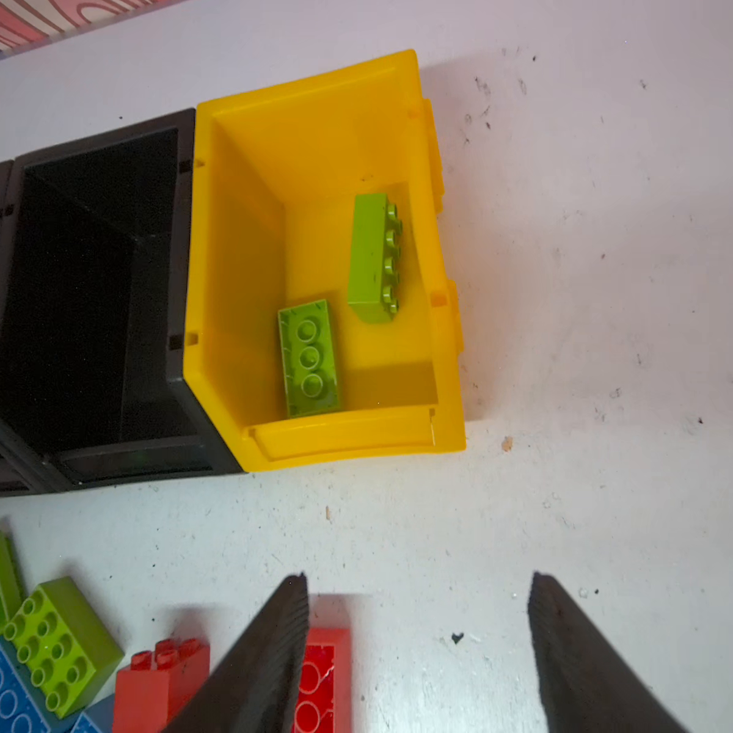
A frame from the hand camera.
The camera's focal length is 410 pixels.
Operator: If crop_x is updated from the red lego near (164, 678)'s center x to the green brick near (376, 242)'s center x, does the crop move toward the left or right?
Robot: right
Operator: Suppose the green lego near (71, 655) gets bumped leftward in the photo. Does that move it toward the centre?
Robot: no
Operator: To slide the green lego near (71, 655) away from the green brick near (376, 242), which way should I push it, right or left, from the camera's view?
Robot: left
